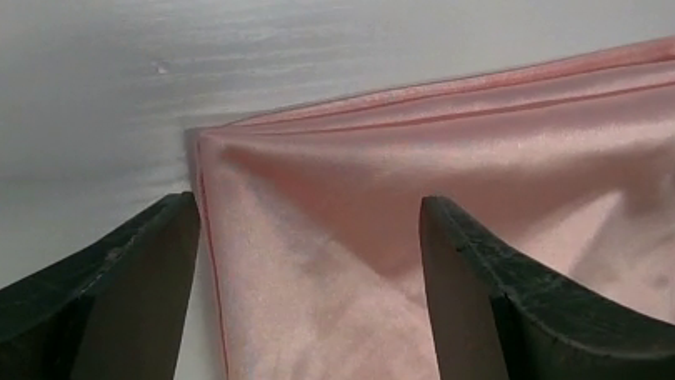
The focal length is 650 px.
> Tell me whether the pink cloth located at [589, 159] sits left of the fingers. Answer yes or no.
No.
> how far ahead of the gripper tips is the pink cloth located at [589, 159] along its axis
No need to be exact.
73mm.
